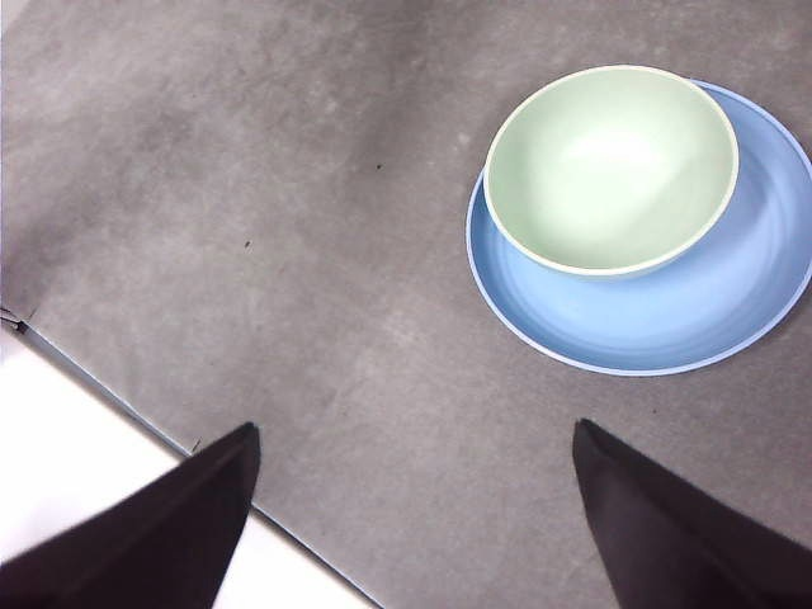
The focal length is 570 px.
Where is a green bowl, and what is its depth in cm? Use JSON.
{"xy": [613, 165], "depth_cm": 39.0}
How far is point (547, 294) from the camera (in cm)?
37.1
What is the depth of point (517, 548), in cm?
32.4
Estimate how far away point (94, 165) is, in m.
0.545
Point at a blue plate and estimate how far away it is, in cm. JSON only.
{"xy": [680, 317], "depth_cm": 34.0}
